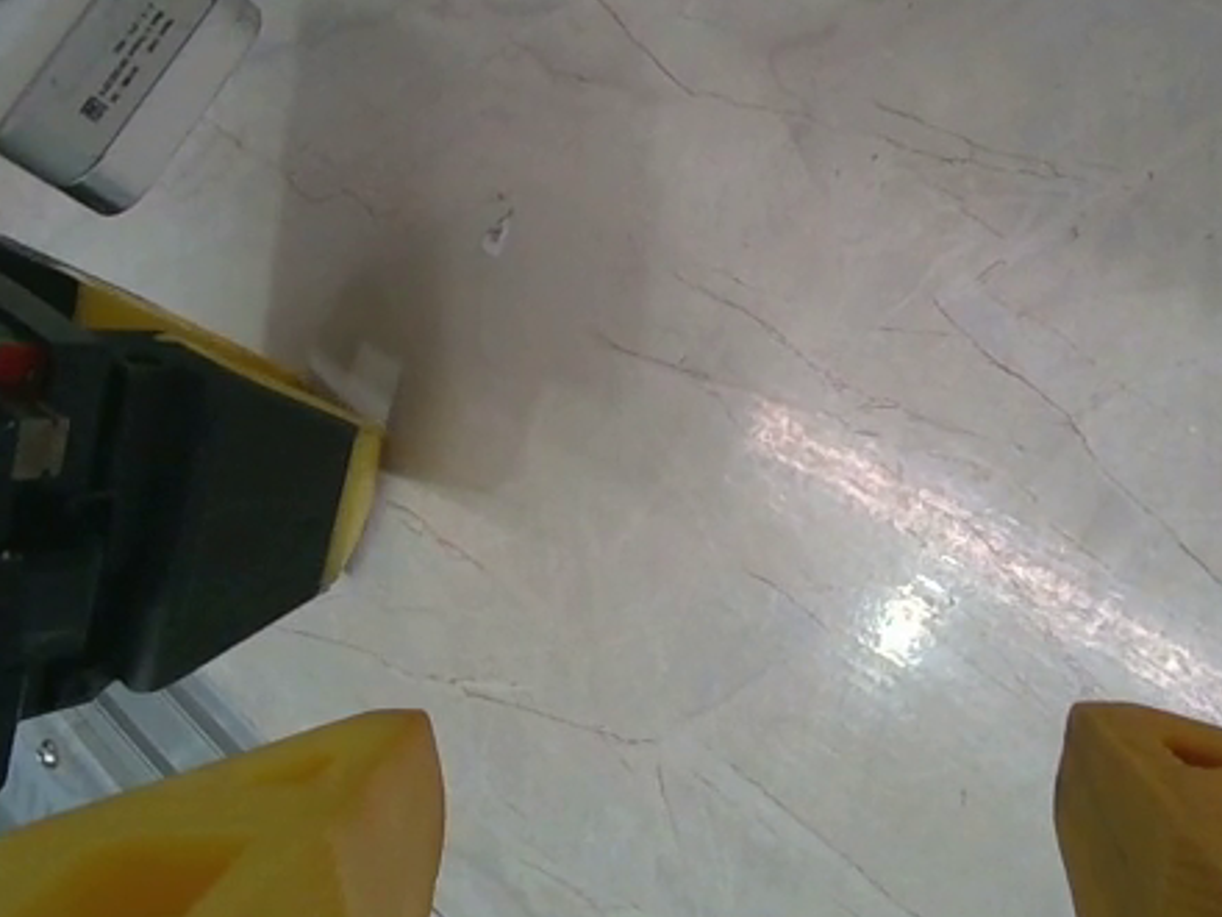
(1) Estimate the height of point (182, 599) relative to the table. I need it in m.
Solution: 0.064
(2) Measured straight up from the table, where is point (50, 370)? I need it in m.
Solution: 0.084
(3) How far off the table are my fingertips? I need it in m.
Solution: 0.087
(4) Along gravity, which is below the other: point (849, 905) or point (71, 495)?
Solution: point (849, 905)
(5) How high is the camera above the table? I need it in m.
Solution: 0.159
